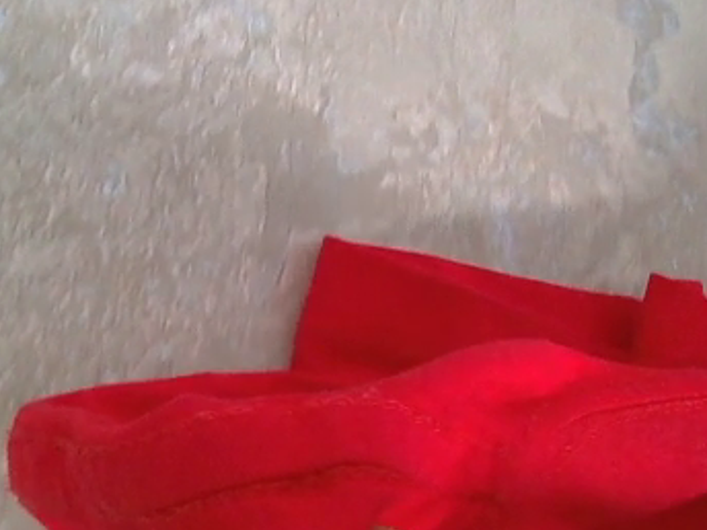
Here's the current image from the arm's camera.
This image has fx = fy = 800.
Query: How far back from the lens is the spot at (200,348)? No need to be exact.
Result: 0.16 m
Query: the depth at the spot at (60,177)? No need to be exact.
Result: 0.15 m
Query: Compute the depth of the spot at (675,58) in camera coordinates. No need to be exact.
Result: 0.26 m
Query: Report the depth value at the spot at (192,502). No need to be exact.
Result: 0.08 m
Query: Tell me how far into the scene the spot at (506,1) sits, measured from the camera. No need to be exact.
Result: 0.22 m
